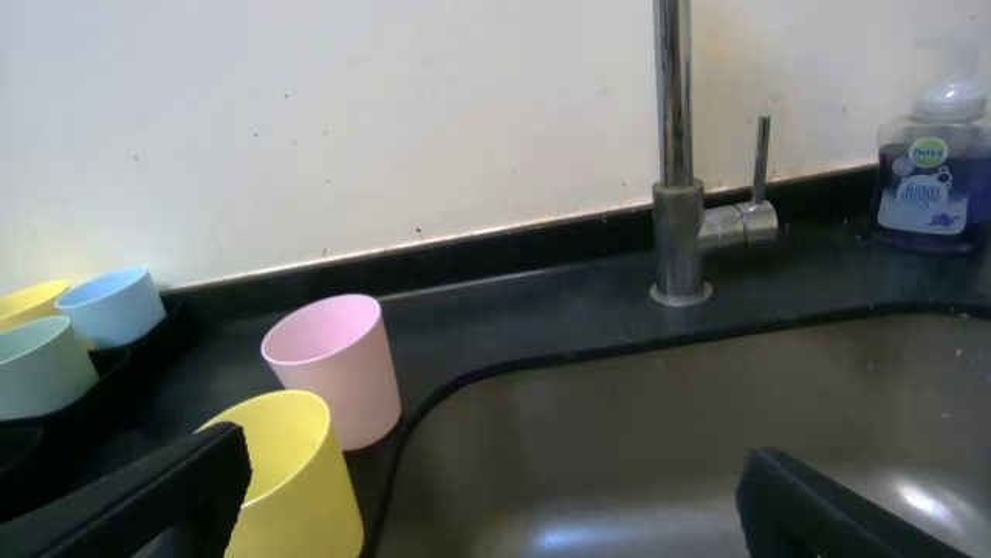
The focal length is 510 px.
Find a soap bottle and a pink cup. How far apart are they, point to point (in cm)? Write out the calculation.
Soap bottle: at (931, 208), depth ≈ 39.1 cm
Pink cup: at (315, 366), depth ≈ 29.2 cm
Offset across the image ≈ 45.6 cm
Depth offset = 39.1 - 29.2 = 9.9 cm
Straight-line distance = √(offset across the image² + depth offset²) = √(45.6² + 9.9²) = 46.7 cm
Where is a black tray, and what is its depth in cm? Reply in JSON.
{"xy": [50, 442], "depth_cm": 34.9}
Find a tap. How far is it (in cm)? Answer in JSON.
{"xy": [692, 230], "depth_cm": 38.1}
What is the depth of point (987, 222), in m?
0.39
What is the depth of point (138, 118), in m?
0.47
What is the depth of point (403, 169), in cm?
48.5
